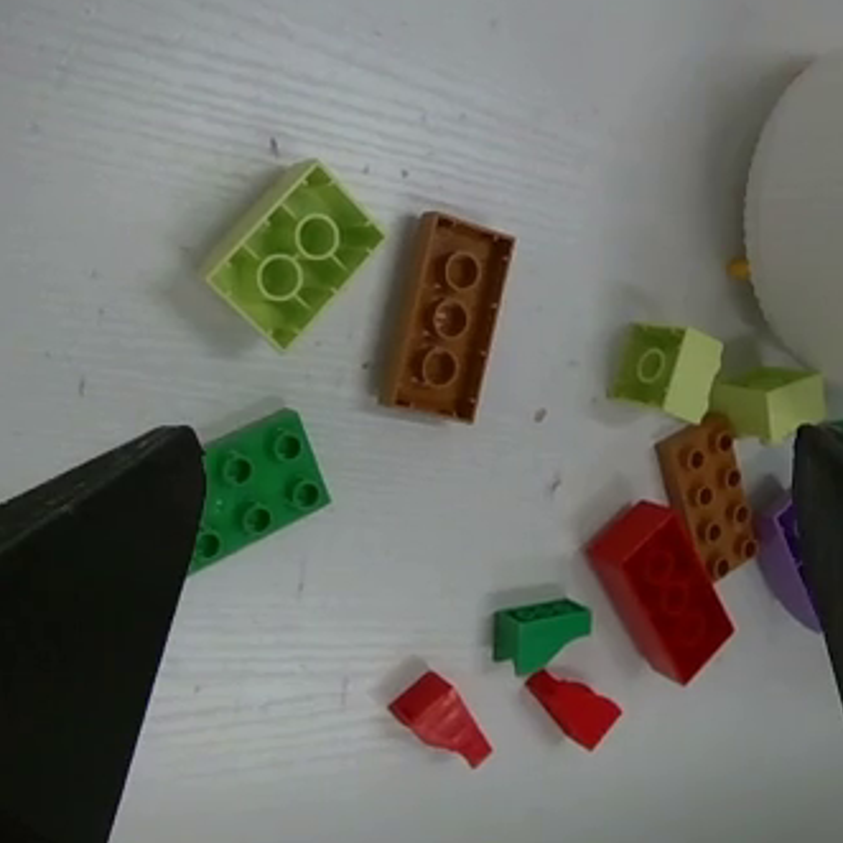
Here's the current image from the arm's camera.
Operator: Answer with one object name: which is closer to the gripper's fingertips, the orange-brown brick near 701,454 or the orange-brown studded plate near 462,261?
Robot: The orange-brown studded plate
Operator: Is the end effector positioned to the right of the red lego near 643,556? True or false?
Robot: False
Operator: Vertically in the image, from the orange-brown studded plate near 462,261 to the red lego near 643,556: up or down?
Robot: Down
